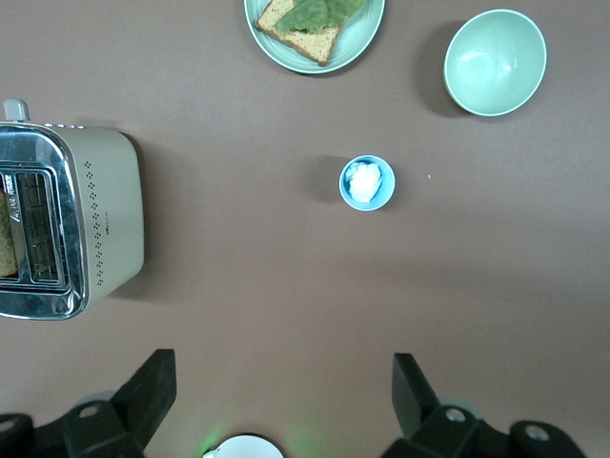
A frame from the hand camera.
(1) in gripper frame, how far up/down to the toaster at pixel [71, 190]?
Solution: Up 89 mm.
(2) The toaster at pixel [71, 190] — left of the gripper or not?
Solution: Yes.
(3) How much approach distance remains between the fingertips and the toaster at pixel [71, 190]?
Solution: Around 287 mm.
